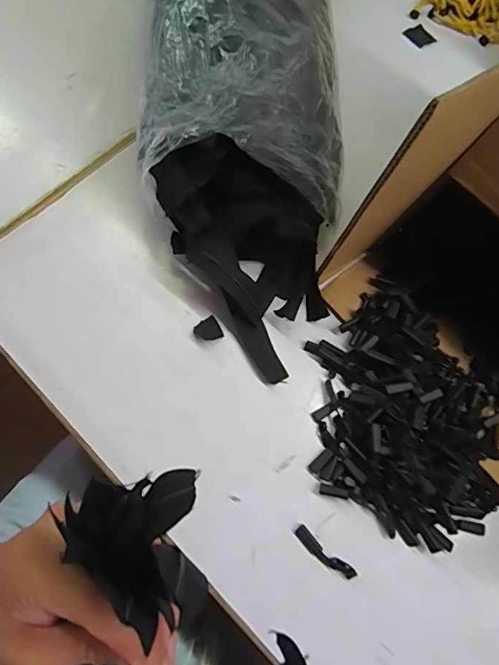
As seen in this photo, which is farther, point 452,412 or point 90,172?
point 90,172

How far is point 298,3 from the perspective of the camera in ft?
1.329

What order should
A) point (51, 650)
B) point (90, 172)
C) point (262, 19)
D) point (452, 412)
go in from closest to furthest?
point (51, 650)
point (262, 19)
point (452, 412)
point (90, 172)

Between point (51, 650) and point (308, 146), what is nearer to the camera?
point (51, 650)

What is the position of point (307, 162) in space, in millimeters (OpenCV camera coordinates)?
(49, -145, 379)

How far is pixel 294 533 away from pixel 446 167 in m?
0.322

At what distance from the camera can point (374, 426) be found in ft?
1.341

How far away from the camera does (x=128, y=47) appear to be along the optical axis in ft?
1.703

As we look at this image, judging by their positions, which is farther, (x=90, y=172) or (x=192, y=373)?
(x=90, y=172)

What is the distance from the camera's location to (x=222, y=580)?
0.377 meters

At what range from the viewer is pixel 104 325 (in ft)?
1.404

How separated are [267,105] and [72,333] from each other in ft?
0.877

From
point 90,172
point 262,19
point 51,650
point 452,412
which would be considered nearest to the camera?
point 51,650

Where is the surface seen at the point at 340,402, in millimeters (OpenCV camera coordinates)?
(82, 62, 436)

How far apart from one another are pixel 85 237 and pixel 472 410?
40.0cm

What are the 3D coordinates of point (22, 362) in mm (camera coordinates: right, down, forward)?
(-208, 27, 405)

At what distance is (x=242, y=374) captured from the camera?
1.411ft

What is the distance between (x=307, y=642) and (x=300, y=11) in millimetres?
534

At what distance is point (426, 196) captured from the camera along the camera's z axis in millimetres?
459

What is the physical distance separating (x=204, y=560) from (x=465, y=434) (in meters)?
0.245

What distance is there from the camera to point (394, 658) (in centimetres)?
38.6

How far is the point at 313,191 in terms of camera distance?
0.385 m

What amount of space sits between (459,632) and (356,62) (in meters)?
0.602
